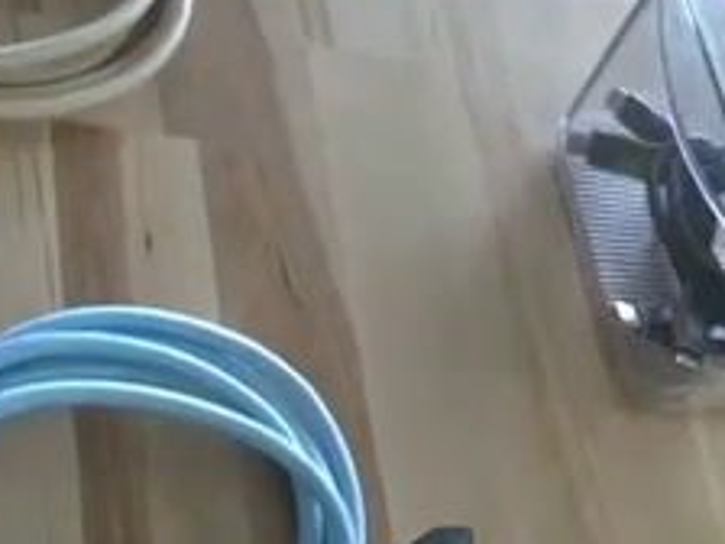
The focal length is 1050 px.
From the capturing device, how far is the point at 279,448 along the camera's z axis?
0.302 m

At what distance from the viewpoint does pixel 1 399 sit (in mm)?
284

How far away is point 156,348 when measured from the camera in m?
0.308

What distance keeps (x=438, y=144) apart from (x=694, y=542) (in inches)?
7.12

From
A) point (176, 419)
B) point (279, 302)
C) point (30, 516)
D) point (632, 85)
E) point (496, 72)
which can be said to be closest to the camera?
point (30, 516)

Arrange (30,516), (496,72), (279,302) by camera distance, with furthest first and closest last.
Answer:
1. (496,72)
2. (279,302)
3. (30,516)

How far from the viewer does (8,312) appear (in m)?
0.319

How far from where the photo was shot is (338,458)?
1.034 ft

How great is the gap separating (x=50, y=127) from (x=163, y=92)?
4.0 cm

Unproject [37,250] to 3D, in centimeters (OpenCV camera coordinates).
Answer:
(-9.1, -0.5, 33.1)

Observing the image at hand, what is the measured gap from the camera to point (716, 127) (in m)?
0.325

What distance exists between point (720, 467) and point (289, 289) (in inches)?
7.05

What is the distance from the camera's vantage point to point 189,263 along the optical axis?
0.348 m

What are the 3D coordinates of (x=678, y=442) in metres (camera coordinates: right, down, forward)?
(0.122, 0.065, 0.389)

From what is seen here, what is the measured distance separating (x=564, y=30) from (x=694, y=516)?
0.230m

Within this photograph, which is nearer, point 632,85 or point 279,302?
point 279,302

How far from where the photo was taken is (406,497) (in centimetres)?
33.5

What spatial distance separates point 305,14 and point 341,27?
0.014m

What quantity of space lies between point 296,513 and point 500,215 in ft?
0.493

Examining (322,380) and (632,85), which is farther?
(632,85)

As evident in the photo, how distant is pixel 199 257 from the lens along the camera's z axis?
1.150 ft

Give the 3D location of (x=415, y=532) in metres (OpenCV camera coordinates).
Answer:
(0.017, 0.083, 0.330)
